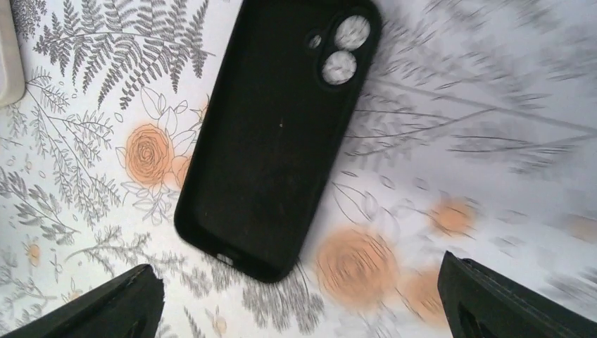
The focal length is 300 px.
* **pixel (567,284) camera depth:** 0.125 m
* **viewer distance to pixel (137,129):** 0.198 m
* **true distance pixel (357,241) to pixel (137,129):** 0.157 m
* **depth of pixel (229,193):** 0.175 m
* **pixel (325,252) or pixel (90,188) nearer camera:** pixel (325,252)
